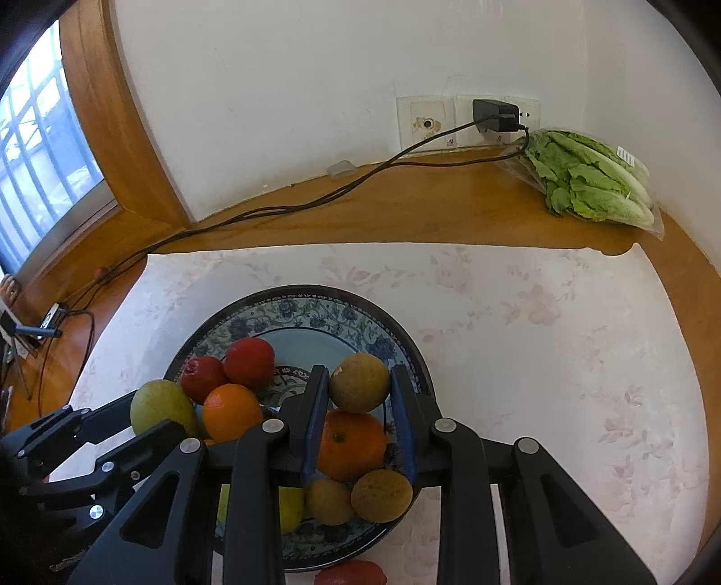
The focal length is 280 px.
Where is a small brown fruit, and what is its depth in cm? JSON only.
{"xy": [358, 382], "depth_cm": 11.0}
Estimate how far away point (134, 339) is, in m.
0.211
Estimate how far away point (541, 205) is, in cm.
25.4
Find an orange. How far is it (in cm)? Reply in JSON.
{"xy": [350, 443], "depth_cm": 10.5}
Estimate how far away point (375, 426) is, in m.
0.113
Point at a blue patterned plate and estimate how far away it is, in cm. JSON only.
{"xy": [314, 310], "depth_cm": 18.4}
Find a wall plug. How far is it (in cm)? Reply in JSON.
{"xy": [493, 116], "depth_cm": 26.5}
